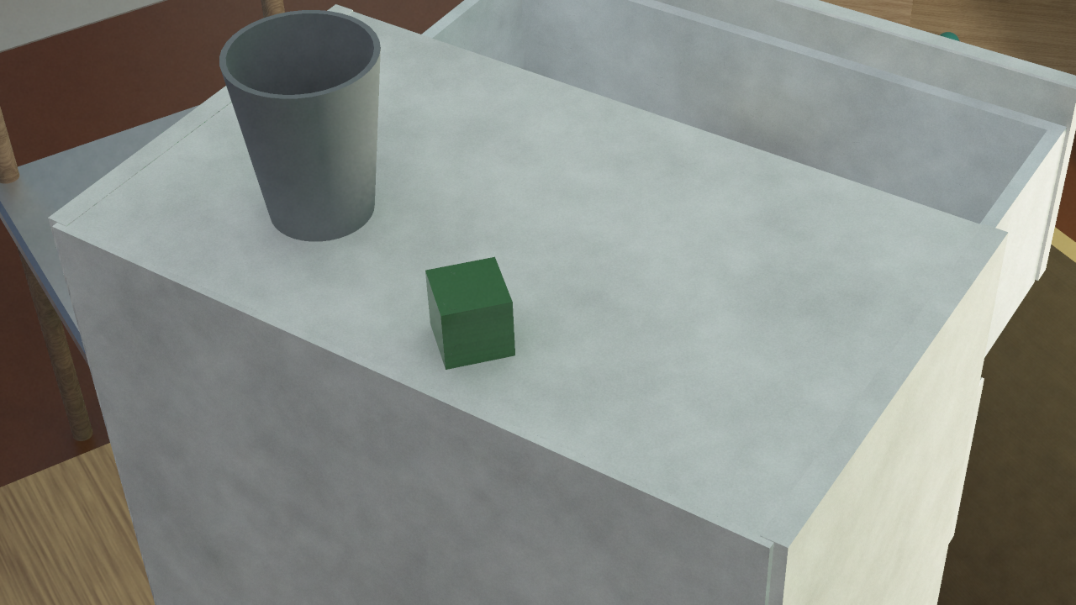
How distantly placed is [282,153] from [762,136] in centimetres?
37.5

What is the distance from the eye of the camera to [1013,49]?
3.11 meters

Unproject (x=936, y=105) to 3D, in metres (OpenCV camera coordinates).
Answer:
(0.224, -0.111, 0.971)

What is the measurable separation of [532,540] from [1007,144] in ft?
1.25

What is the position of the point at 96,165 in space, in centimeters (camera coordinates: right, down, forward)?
(-55.7, -17.3, 217.9)

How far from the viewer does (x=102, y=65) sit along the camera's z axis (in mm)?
3188

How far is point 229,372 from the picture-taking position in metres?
0.82

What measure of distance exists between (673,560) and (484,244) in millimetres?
188

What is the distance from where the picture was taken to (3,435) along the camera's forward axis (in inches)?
97.28

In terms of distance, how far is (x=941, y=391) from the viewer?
0.81m

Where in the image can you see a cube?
(471, 313)

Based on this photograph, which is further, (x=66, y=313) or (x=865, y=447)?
(x=66, y=313)

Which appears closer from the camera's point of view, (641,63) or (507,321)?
(507,321)

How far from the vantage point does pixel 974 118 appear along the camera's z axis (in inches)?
37.84

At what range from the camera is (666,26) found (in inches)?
41.25

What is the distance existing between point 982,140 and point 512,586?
384mm

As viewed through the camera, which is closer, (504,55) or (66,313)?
(504,55)

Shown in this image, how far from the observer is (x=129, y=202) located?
2.787 ft
